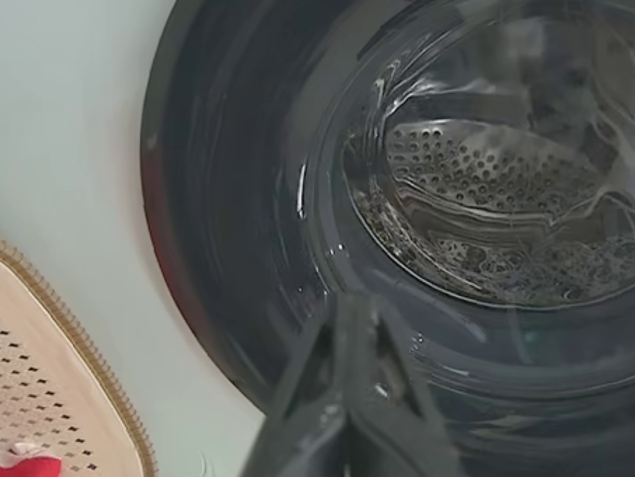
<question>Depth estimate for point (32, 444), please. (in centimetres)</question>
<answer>The camera is 53.7 centimetres from point (32, 444).</answer>
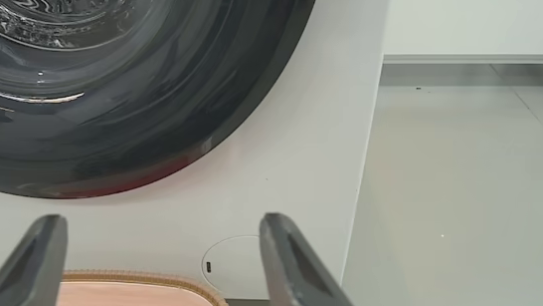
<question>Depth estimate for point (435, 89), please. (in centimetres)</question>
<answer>The camera is 120.7 centimetres from point (435, 89).</answer>
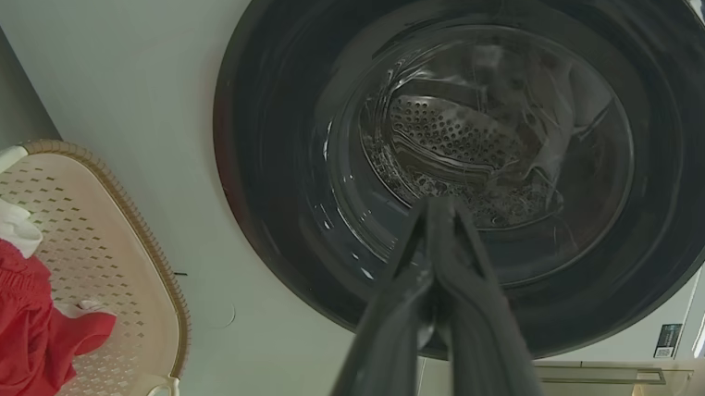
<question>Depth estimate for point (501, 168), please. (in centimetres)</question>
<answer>The camera is 46.1 centimetres from point (501, 168).</answer>
